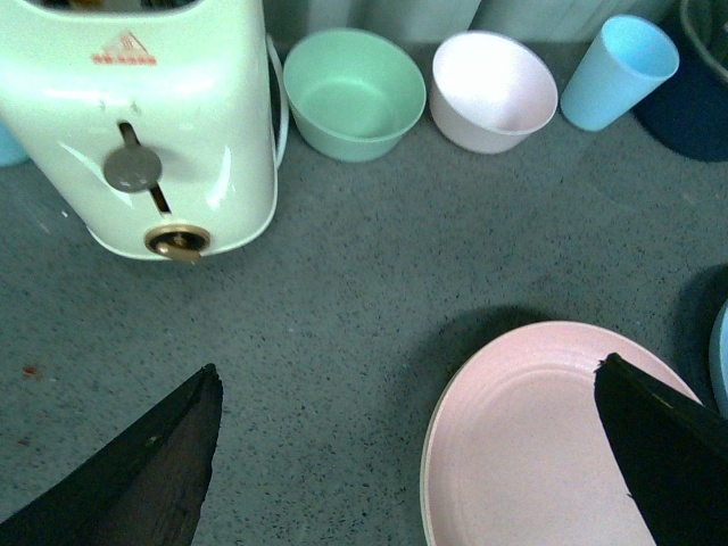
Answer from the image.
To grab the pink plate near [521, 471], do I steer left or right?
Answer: Right.
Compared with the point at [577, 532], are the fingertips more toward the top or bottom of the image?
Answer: Top.
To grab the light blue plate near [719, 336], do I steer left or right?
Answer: Right.
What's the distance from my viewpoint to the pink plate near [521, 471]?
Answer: 31.6 cm.
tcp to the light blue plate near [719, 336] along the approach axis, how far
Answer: 22.3 cm.
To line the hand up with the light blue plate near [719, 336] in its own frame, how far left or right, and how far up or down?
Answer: Right by 28.8 cm, down by 15.8 cm.
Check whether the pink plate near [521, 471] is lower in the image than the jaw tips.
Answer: Yes.
